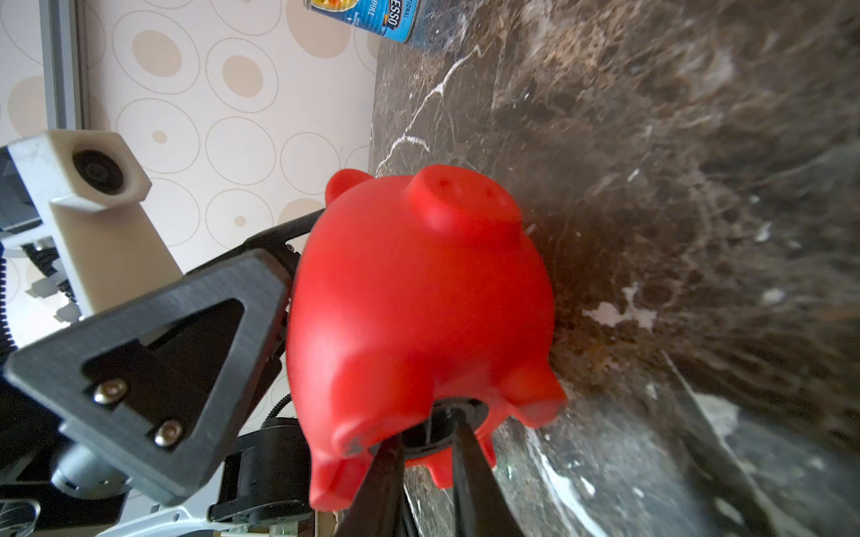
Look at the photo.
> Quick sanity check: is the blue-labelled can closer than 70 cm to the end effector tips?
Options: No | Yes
Yes
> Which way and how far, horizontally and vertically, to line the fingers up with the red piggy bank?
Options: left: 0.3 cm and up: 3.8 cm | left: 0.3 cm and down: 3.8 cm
left: 0.3 cm and up: 3.8 cm
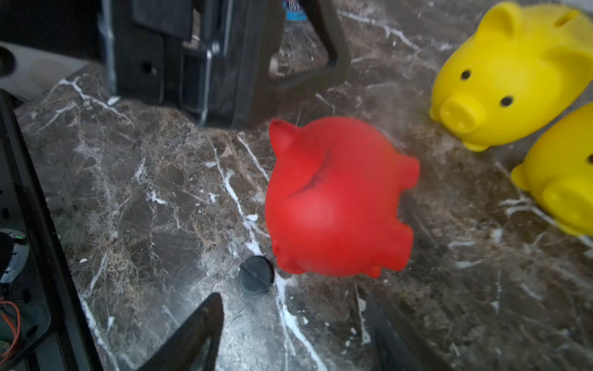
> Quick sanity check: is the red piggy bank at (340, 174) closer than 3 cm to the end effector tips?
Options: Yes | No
No
